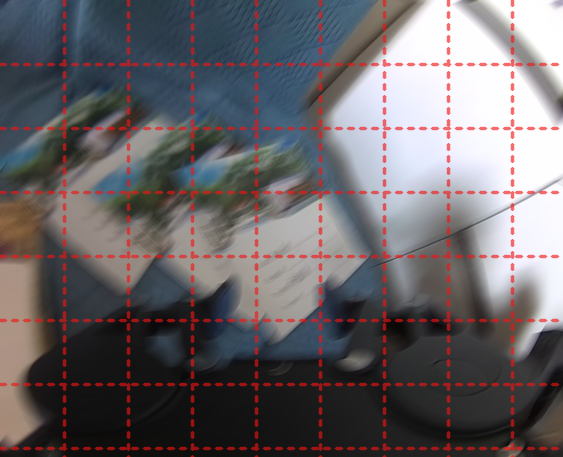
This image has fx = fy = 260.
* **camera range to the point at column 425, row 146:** 38.0 cm
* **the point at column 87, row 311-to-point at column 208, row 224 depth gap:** 9.8 cm
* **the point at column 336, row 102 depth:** 48.3 cm
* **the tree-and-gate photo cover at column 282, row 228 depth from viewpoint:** 31.4 cm
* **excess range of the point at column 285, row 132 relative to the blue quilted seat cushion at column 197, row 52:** 12.0 cm
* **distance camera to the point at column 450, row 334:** 6.3 cm
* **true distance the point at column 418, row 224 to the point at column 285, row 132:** 27.7 cm
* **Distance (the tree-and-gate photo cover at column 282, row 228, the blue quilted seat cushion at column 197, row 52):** 24.8 cm
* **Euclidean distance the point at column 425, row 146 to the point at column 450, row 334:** 40.6 cm
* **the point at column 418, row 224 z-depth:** 41.8 cm
